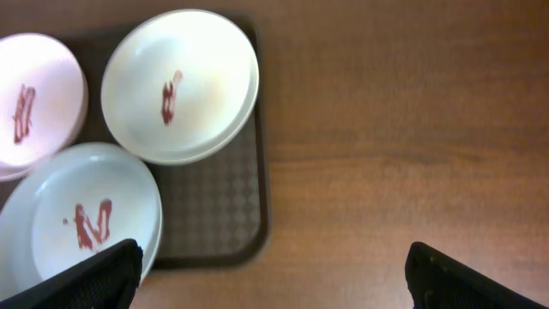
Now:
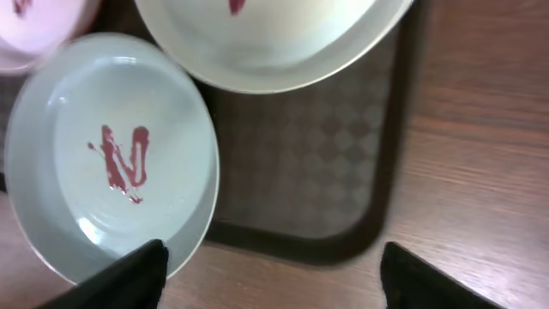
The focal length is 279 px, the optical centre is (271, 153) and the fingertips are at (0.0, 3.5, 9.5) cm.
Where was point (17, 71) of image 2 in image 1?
[12, 177]
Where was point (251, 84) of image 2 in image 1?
[180, 158]
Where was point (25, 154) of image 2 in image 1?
[7, 236]
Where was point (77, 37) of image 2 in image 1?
[63, 149]
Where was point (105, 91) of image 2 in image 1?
[81, 180]
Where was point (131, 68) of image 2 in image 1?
[101, 163]
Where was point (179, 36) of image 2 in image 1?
[134, 139]
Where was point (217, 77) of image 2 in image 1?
[159, 157]
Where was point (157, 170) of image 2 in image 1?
[118, 227]
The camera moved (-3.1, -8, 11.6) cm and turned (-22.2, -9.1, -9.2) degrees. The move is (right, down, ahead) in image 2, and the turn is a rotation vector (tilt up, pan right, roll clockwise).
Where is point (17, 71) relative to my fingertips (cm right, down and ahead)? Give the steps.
In image 1: (12, 177)
Lens distortion: small
With the camera's turn undone = (12, 177) rotated by (22.2, 9.1, 9.2) degrees = (79, 33)
Shift in x = 79 - 17 = 62 px
Pixels from centre = 79 - 271 = -192 px
Depth = (focal length * move right - pixels from centre * move ahead) / shift = (279 * (-3.1) - (-192) * 11.6) / 62 = (-864.9 - (-2227.2)) / 62 = 1362.3 / 62 = 22.0 cm
Right of the camera: about -20.3 cm
Down from the camera: about -6.5 cm
Offset = (right, down, depth) - fingertips = (-20.3, -6.5, 22.0) - (0.0, 3.5, 9.5) = (-20.3, -10.0, 12.5) cm
Would closing now pinch that exact spot? no
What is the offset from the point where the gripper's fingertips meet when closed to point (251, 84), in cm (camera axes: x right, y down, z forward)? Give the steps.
In image 1: (180, 158)
Lens distortion: small
With the camera's turn undone = (180, 158) rotated by (22.2, 9.1, 9.2) degrees = (231, 35)
Shift in y = 35 - 84 = -49 px
Pixels from centre = 35 - 153 = -118 px
Depth = (focal length * move down - pixels from centre * move ahead) / shift = (279 * (-8) - (-118) * 11.6) / (-49) = (-2232 - (-1368.8)) / (-49) = -863.2 / (-49) = 17.6 cm
Right of the camera = (x - centre x) * depth / focal length = (251 - 271) * 17.6 / 279 = -1.3 cm
Down from the camera = (y - centre y) * depth / focal length = (84 - 153) * 17.6 / 279 = -4.4 cm
Offset = (right, down, depth) - fingertips = (-1.3, -4.4, 17.6) - (0.0, 3.5, 9.5) = (-1.3, -7.9, 8.1) cm
Would closing now pinch that exact spot? no
